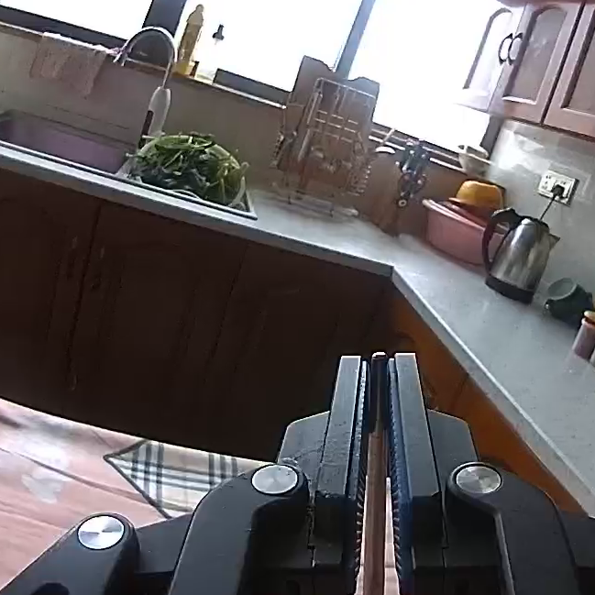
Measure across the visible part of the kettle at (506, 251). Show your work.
True size ≈ 19.6 cm
Edge pixels: (482, 241), (546, 267)
Size in pixels = √((546 - 482)² + (267 - 241)²) = 69 px
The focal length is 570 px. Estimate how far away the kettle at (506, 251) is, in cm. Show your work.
Distance from the camera = focal length · true size / size in pixels = 570 · 19.6 / 69 = 161.9 cm
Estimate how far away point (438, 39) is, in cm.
207.8
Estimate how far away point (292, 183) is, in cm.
170.3
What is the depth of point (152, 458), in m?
0.502
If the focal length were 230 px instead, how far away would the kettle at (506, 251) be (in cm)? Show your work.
Distance from the camera = focal length · true size / size in pixels = 230 · 19.6 / 69 = 65.3 cm
